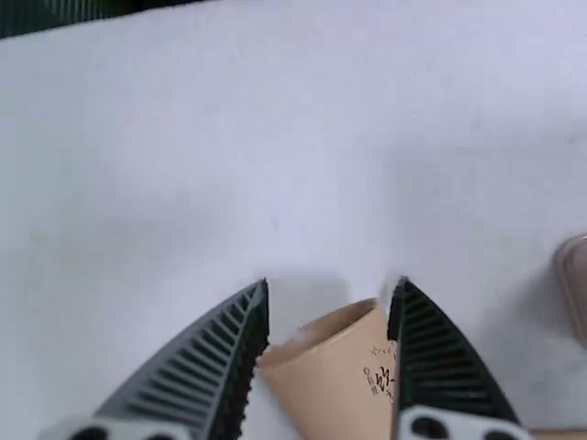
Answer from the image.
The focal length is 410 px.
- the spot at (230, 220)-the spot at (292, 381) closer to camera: spot at (292, 381)
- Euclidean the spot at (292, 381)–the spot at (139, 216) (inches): 6
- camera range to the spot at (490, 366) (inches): 9
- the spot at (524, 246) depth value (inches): 10
